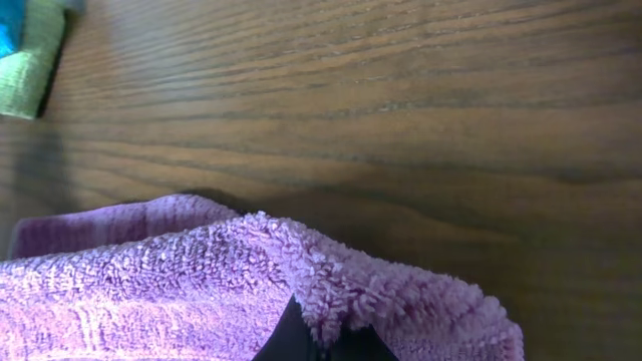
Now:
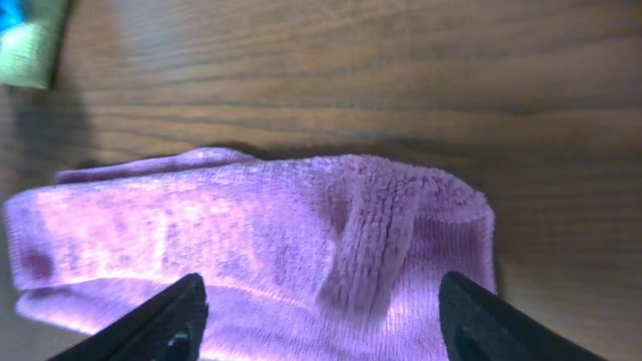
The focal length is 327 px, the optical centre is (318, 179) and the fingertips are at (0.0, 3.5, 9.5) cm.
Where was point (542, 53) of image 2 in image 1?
[595, 104]
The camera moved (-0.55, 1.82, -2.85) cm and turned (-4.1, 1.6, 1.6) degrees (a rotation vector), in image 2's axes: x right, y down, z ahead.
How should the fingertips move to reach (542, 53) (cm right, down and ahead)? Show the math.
Same point in image 1: (595, 104)
Lens distortion: small
Without the rotation = (595, 104) rotated by (4.1, -1.6, -1.6) degrees = (582, 73)
Disparity in x = 582 - 542 = 40 px
Pixels from centre = 582 - 318 = 264 px
Depth = (focal length × move right - pixels from centre × move ahead) / disparity = (327 × (-0.55) - 264 × (-2.85)) / 40 = (-179.85 - (-752.4)) / 40 = 572.55 / 40 = 14.3 cm
Right of the camera ≈ 10.0 cm
Down from the camera ≈ -5.6 cm
From the fingertips = (right, down, depth) - fingertips = (10.0, -5.6, 14.3) - (0.0, 3.5, 9.5) = (10.0, -9.1, 4.8) cm
Between the fingers? no
